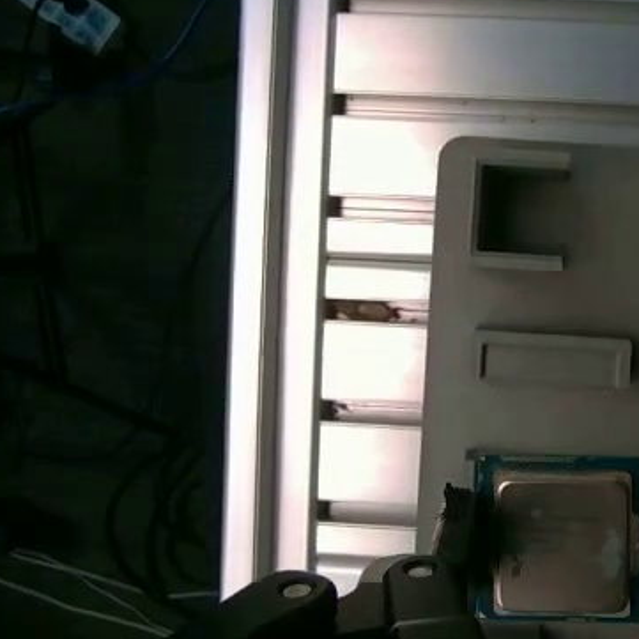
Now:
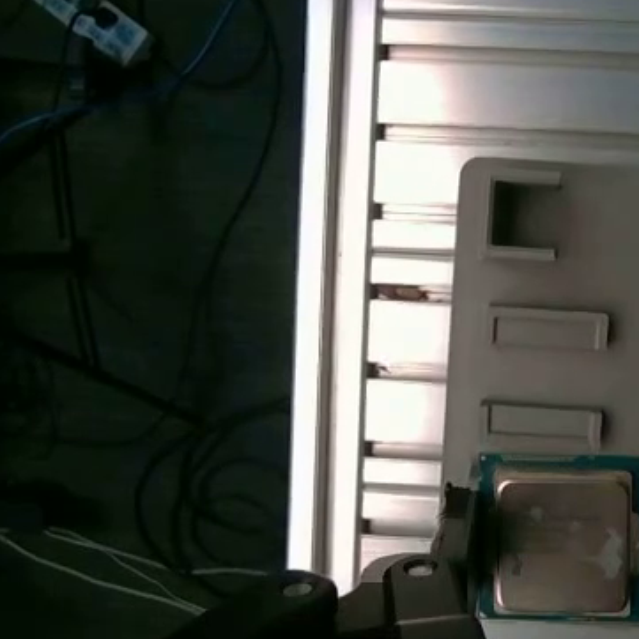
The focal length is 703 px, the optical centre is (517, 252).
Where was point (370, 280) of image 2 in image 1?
[325, 295]
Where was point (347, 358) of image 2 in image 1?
[296, 394]
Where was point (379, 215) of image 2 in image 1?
[337, 211]
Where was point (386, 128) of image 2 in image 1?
[346, 100]
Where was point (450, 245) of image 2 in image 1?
[427, 249]
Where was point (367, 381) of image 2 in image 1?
[321, 424]
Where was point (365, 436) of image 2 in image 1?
[318, 494]
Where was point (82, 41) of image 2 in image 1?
[49, 28]
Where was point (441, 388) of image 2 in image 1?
[416, 433]
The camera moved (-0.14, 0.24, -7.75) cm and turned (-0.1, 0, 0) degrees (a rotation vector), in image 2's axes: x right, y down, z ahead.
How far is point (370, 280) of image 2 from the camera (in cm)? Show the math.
In image 1: (325, 295)
Lens distortion: small
With the camera's turn undone = (325, 295) rotated by (0.1, 0, 0) degrees = (325, 294)
Disparity in x = 325 - 370 = -45 px
Pixels from centre = 325 - 517 = -192 px
Depth = (focal length × move right - pixels from centre × move ahead) / disparity = (703 × (-0.14) - (-192) × (-7.75)) / (-45) = (-98.42 - 1488) / (-45) = -1586.42 / (-45) = 35.3 cm
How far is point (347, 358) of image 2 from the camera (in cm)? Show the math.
In image 1: (296, 394)
Lens distortion: small
With the camera's turn undone = (296, 394) rotated by (0.1, 0, 0) degrees = (296, 393)
Disparity in x = 296 - 347 = -51 px
Pixels from centre = 296 - 517 = -221 px
Depth = (focal length × move right - pixels from centre × move ahead) / disparity = (703 × (-0.14) - (-221) × (-7.75)) / (-51) = (-98.42 - 1712.75) / (-51) = -1811.17 / (-51) = 35.5 cm
